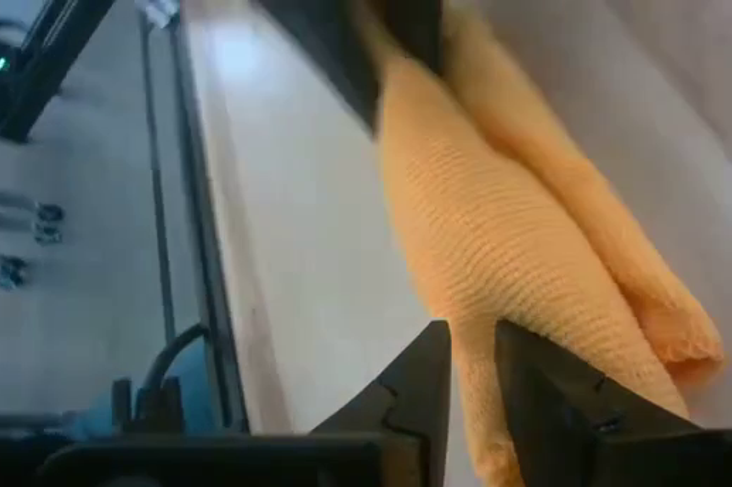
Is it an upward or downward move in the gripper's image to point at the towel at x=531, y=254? up
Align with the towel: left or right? right
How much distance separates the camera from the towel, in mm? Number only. 104
